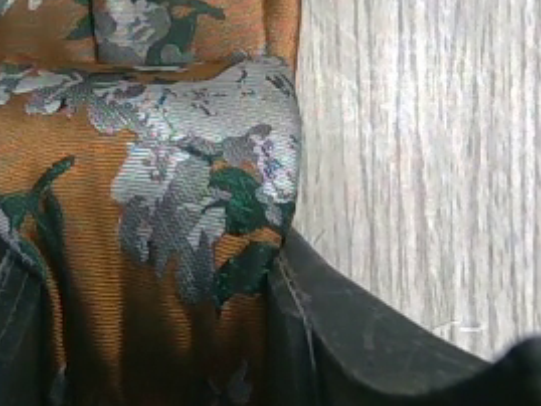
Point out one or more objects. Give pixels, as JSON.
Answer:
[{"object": "orange tie", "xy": [151, 41]}]

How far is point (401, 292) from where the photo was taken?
162mm

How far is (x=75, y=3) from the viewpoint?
0.464 ft

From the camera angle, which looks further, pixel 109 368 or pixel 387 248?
pixel 387 248

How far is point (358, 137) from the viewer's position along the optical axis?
0.156 meters

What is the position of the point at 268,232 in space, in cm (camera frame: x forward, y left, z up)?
(11.0, 0.1, -0.4)

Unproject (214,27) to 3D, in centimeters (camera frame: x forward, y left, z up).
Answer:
(14.0, 1.0, 3.2)

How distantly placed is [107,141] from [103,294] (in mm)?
21

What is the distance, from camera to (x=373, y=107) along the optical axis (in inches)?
6.12

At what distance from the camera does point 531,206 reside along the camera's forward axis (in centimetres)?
16.1

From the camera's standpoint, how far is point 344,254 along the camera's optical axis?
0.524 ft

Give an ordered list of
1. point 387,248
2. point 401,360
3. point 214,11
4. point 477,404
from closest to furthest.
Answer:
point 477,404 < point 401,360 < point 214,11 < point 387,248

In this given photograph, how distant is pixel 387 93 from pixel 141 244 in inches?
2.67

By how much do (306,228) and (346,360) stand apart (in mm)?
83

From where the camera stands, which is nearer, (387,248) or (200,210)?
(200,210)

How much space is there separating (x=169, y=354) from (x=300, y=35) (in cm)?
6.9

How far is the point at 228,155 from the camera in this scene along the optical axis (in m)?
0.107

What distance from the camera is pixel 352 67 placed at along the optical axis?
0.154m
